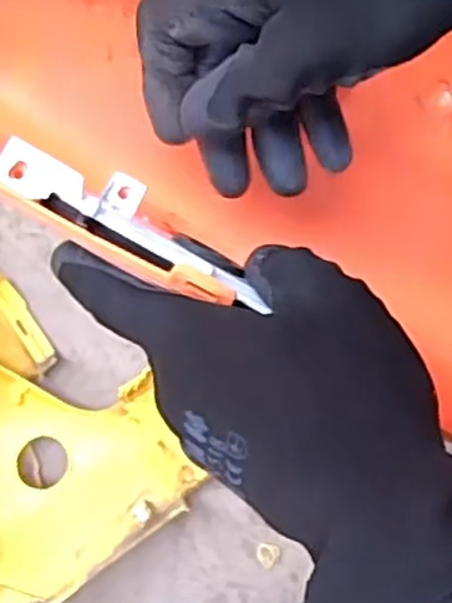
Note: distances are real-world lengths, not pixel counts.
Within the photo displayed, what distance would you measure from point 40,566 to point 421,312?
0.41 m

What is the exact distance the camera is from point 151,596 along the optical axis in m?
0.70

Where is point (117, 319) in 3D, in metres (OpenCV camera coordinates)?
(-0.036, 0.005, 0.274)

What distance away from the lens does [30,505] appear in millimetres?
662

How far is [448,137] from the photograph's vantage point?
1.083ft

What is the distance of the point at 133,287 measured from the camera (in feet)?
0.90

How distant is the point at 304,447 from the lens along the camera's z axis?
229mm

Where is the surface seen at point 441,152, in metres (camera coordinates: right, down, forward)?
(0.094, -0.065, 0.334)

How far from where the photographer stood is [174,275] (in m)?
0.27

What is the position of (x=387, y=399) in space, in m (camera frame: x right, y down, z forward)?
(0.048, 0.028, 0.235)

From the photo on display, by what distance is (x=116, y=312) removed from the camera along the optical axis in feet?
0.90

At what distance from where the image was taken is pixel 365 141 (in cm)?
34.5

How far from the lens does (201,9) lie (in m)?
0.27

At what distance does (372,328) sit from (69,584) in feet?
1.51
